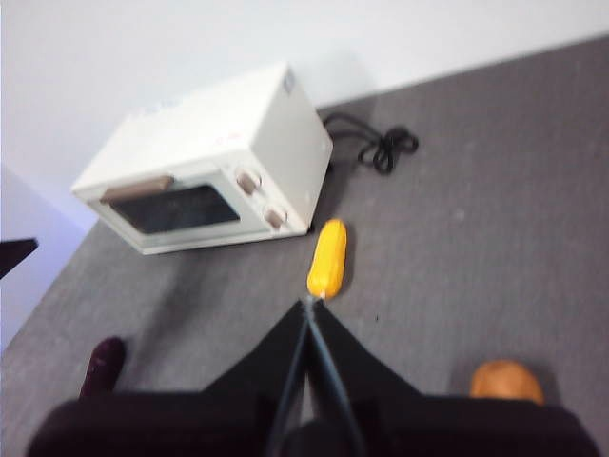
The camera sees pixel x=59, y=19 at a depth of 895 millimetres.
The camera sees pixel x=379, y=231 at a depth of 615 millimetres.
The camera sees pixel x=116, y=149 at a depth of 712 millimetres.
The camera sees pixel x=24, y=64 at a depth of 1019 millimetres.
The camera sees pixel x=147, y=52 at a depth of 916 millimetres.
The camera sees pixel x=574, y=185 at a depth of 523 millimetres.
